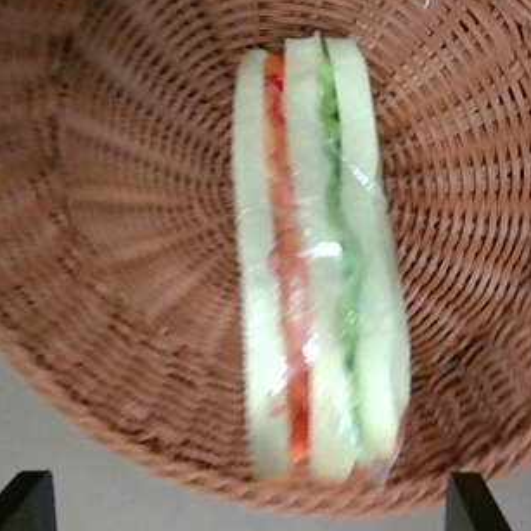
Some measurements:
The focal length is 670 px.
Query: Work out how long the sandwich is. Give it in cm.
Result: Roughly 15.2 centimetres
